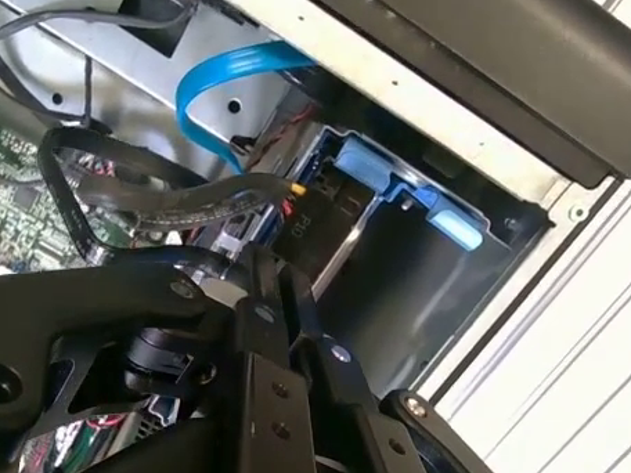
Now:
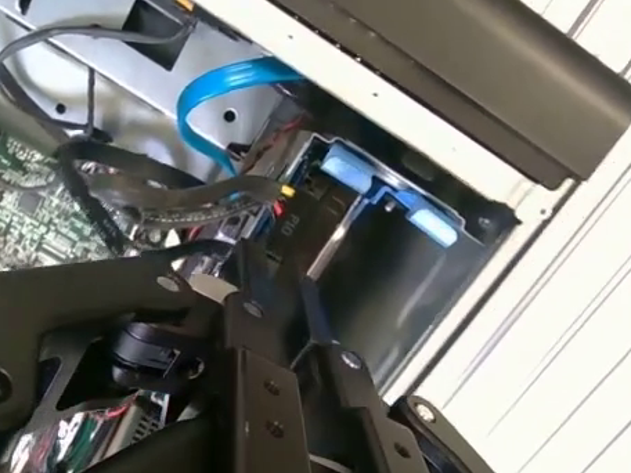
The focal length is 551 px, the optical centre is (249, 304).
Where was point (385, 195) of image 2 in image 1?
[402, 193]
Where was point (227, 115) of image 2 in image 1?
[231, 105]
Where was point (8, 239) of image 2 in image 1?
[4, 236]
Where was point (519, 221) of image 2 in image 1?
[553, 224]
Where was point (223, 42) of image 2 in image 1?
[227, 25]
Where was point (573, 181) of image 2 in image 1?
[615, 180]
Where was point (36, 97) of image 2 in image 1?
[32, 87]
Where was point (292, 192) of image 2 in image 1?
[303, 191]
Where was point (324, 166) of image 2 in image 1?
[338, 163]
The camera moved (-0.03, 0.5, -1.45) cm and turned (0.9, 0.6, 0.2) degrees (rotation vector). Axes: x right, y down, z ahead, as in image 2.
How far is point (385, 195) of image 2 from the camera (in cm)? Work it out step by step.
Same point in image 1: (402, 193)
Lens distortion: small
With the camera's turn undone = (402, 193) rotated by (-0.9, -0.6, -0.2) degrees = (395, 202)
Parallax in x = 395 − 385 = 10 px
Pixels from centre = 395 − 249 = 146 px
Depth = (focal length × move right − pixels from centre × move ahead) / parallax = (551 × (-0.03) − 146 × (-1.45)) / 10 = (-16.53 − (-211.7)) / 10 = 195.17 / 10 = 19.5 cm
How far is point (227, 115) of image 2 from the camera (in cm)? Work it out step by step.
Same point in image 1: (231, 105)
Lens distortion: small
With the camera's turn undone = (231, 105) rotated by (-0.9, -0.6, -0.2) degrees = (225, 115)
Parallax in x = 225 − 227 = -2 px, too small to triangulate
Depth ≈ 22.4 cm
